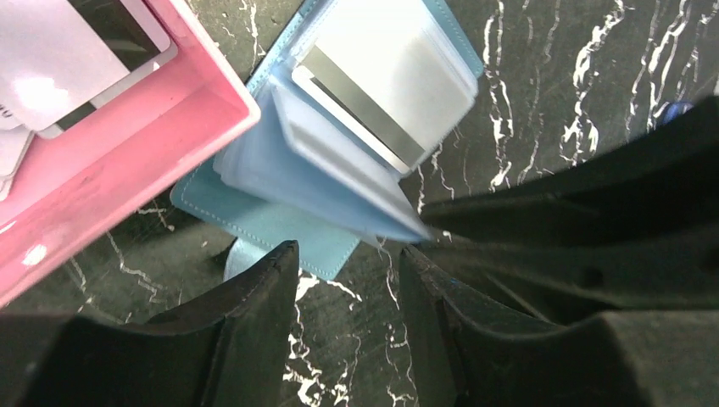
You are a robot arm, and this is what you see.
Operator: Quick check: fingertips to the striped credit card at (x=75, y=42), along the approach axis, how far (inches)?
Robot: about 1.3 inches
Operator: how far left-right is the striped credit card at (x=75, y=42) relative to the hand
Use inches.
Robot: left 3.4 inches
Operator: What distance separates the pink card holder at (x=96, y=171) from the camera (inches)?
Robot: about 5.2 inches
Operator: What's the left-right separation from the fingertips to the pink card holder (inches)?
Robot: left 3.6 inches
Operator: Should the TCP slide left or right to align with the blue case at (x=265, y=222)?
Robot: left
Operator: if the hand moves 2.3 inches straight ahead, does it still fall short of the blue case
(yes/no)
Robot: no
